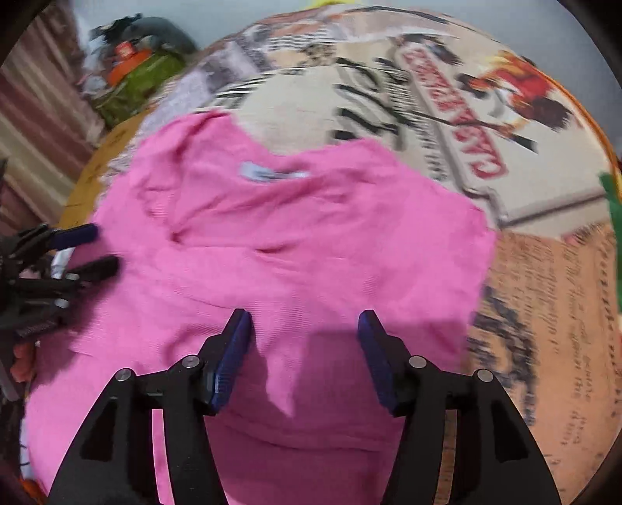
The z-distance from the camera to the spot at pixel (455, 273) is 12.8 centimetres.
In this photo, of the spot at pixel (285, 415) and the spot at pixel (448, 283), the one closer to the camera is the spot at pixel (285, 415).
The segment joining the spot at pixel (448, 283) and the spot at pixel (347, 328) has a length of 6.9 centimetres.
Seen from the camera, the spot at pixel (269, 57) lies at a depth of 33.1 centimetres.
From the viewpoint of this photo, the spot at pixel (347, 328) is 11.8 centimetres away.
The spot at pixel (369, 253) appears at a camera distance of 14.6 centimetres.
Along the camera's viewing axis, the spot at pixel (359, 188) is 15.5 centimetres out.
